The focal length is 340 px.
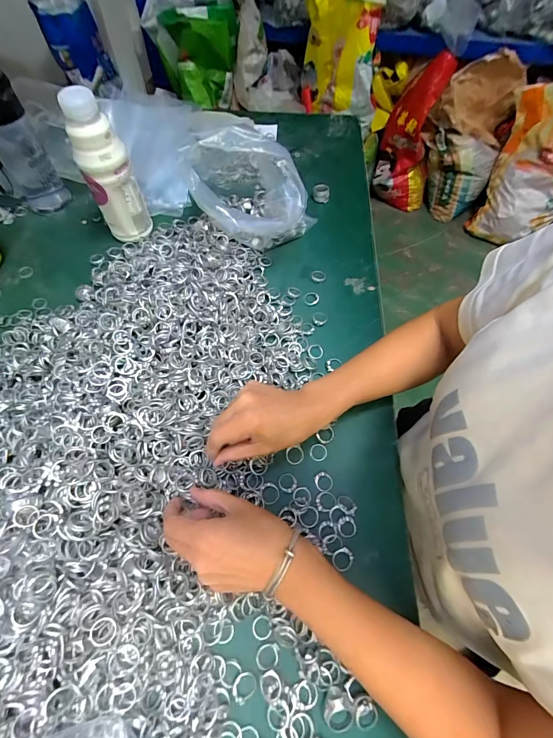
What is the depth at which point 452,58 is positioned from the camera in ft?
4.103

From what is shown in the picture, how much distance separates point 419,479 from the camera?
0.307m

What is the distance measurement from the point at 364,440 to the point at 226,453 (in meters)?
0.176

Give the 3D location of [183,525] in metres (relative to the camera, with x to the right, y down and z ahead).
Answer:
(-0.074, 0.125, 0.270)

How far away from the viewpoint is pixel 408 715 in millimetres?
243

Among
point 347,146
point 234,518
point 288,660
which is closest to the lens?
point 234,518

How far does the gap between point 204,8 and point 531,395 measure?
175.3 centimetres

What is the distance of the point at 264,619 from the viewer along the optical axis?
1.082 feet

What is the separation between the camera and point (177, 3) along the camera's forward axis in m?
1.256

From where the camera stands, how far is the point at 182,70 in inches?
52.14

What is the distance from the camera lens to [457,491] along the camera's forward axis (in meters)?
0.242

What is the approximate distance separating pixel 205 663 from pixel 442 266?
1620 millimetres

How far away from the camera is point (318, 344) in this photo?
47.1 cm

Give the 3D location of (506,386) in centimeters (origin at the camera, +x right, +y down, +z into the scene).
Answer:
(15.8, 1.2, 23.3)

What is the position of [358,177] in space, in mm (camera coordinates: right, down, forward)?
(149, -350, 617)

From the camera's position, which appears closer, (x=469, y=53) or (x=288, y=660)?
(x=288, y=660)

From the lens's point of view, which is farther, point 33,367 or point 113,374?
point 33,367

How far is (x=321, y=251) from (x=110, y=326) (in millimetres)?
344

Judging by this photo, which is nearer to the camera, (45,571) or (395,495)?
(45,571)

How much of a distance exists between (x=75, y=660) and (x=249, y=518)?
18.2cm

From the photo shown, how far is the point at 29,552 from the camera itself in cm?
29.0

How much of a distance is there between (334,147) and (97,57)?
1836mm

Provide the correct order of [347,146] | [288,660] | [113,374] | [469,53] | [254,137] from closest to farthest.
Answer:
[288,660] → [113,374] → [254,137] → [347,146] → [469,53]
